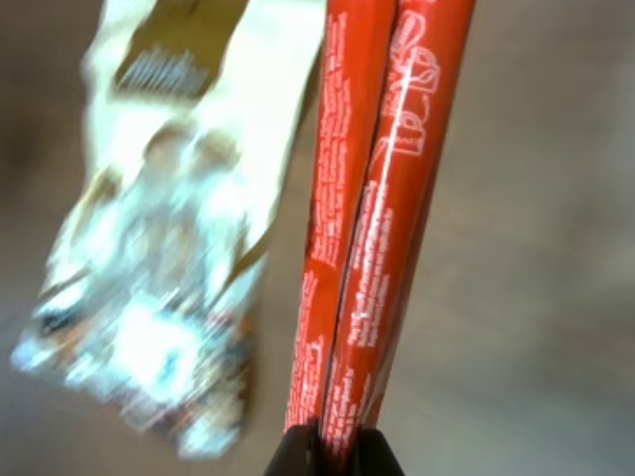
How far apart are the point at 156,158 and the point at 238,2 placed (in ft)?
0.277

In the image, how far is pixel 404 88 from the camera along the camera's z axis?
76mm

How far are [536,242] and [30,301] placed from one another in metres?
0.339

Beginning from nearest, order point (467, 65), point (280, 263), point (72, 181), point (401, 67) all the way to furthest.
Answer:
point (401, 67), point (467, 65), point (280, 263), point (72, 181)

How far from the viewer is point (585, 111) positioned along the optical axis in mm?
196

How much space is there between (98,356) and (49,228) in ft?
0.365

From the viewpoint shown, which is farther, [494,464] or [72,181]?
[72,181]

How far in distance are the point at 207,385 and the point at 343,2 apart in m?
0.234

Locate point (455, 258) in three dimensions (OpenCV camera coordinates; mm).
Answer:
(56, 8, 226)

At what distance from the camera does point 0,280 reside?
0.417 m

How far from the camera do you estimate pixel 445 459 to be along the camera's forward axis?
232 mm

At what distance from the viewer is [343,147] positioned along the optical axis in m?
0.081

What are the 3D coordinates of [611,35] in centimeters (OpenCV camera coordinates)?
(10.1, -6.9, 19.1)

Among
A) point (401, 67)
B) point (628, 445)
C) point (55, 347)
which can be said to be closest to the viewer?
point (401, 67)

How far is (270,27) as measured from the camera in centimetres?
25.8

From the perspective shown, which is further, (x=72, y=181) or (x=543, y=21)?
(x=72, y=181)

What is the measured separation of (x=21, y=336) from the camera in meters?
0.407

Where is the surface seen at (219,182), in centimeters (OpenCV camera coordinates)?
(-4.5, -2.6, 26.9)

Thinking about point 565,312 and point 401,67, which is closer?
point 401,67

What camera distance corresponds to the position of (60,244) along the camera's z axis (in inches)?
13.38

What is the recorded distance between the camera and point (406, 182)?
7.8cm

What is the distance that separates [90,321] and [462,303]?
8.10 inches

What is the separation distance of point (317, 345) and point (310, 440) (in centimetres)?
1.5
